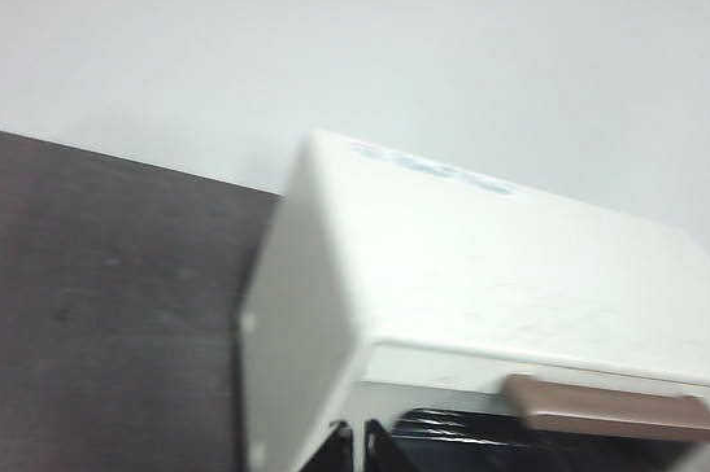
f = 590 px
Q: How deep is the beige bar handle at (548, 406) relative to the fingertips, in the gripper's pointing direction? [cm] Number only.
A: 13.3
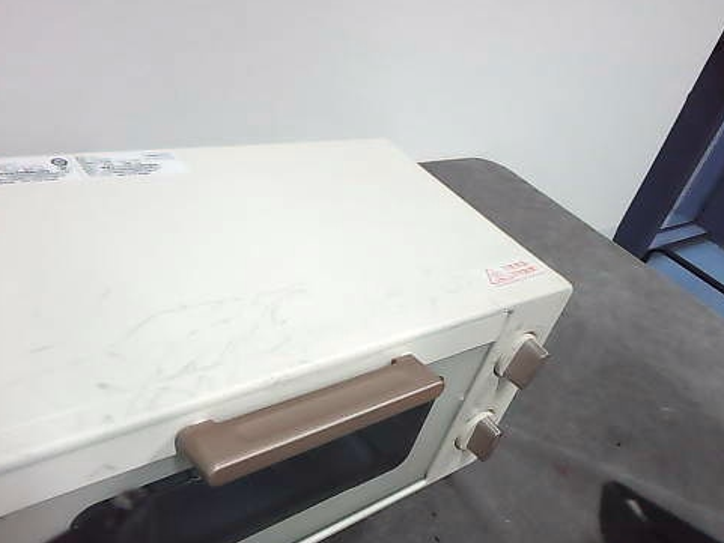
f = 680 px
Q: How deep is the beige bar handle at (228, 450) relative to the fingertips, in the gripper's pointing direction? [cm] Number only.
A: 14.0
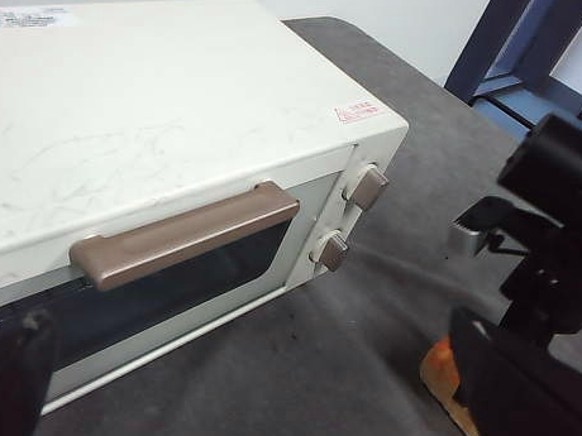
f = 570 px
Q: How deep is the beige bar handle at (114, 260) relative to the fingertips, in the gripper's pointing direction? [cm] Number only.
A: 13.9
